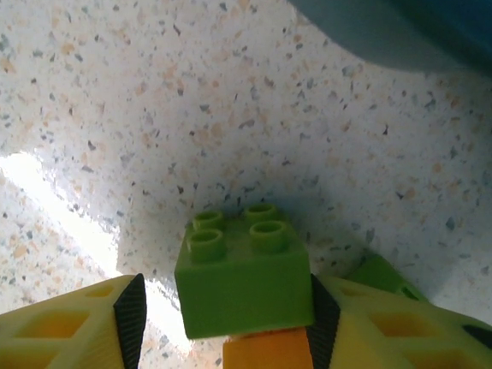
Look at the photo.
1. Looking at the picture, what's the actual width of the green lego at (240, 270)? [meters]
0.031 m
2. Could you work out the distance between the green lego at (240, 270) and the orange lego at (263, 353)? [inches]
1.7 in
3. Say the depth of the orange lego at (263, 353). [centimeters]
10.3 cm
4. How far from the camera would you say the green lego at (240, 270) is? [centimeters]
7.6 cm
